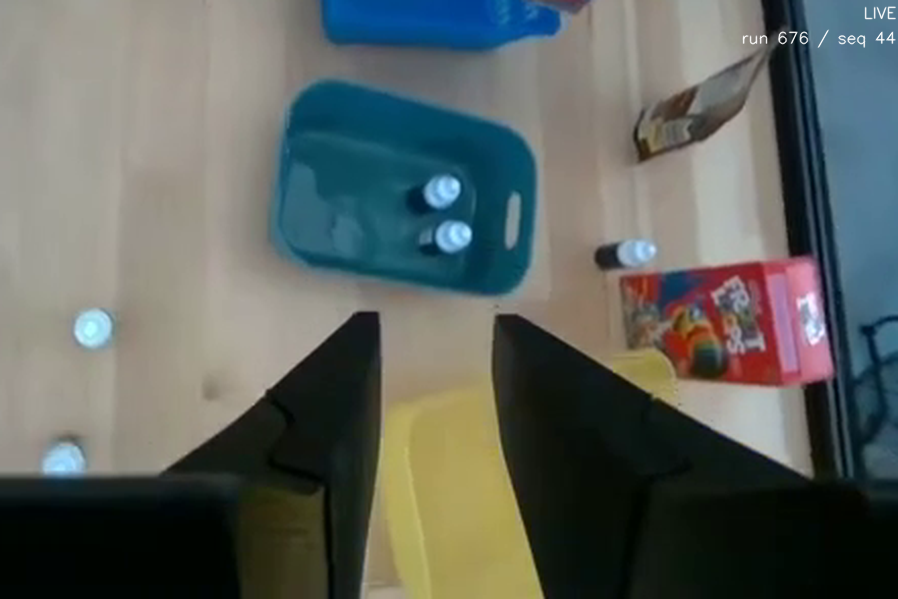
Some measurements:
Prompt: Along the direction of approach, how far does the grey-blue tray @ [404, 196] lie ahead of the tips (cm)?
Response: 31.3 centimeters.

